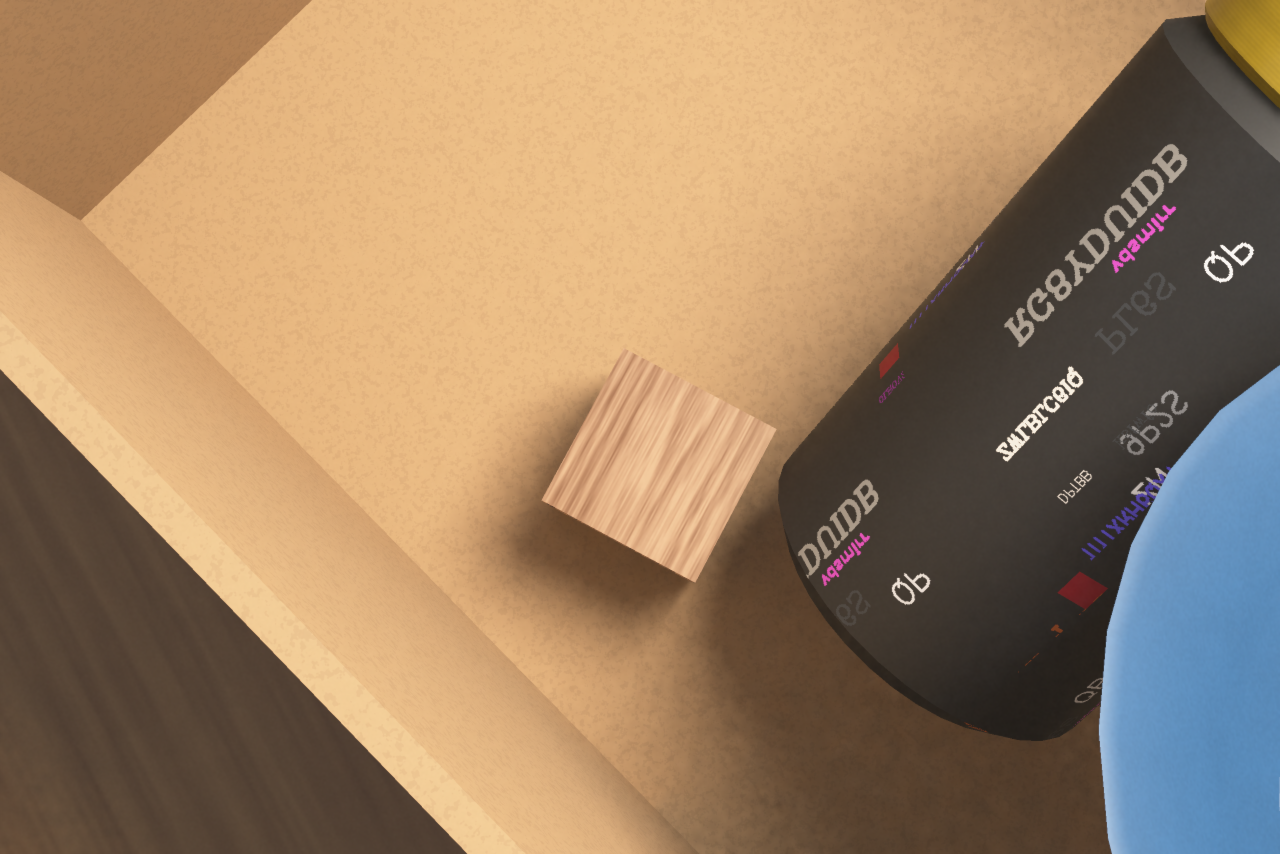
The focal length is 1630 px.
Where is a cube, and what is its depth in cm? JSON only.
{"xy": [659, 465], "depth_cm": 35.0}
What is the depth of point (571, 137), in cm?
39.4
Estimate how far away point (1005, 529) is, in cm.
29.6
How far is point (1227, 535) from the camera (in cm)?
24.5
